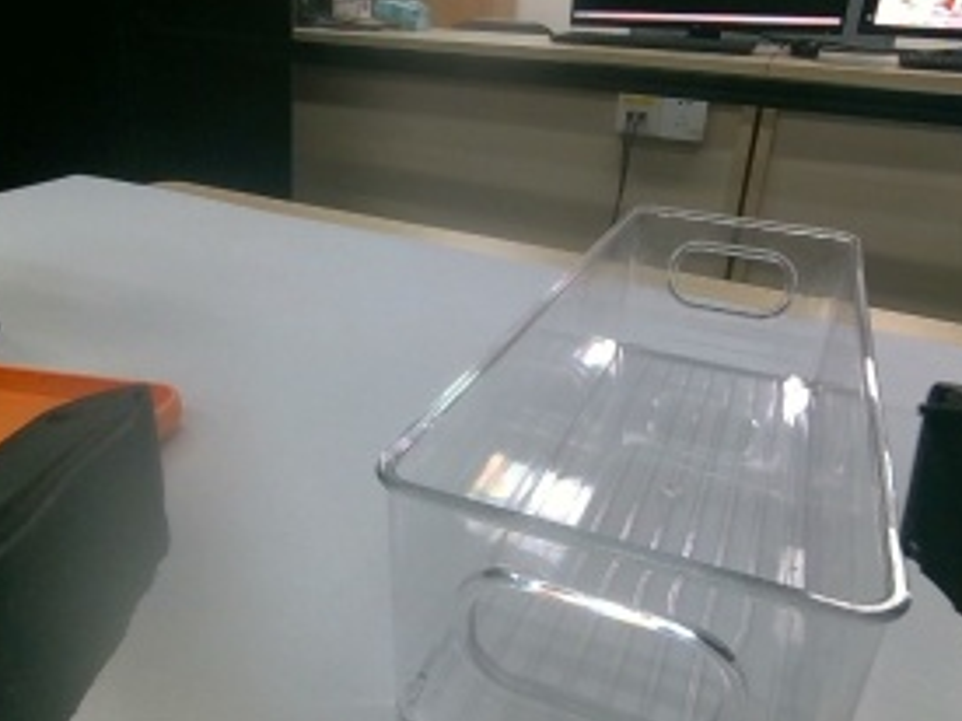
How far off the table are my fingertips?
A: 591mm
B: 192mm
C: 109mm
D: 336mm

C

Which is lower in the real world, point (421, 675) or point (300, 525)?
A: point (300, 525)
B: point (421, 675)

A

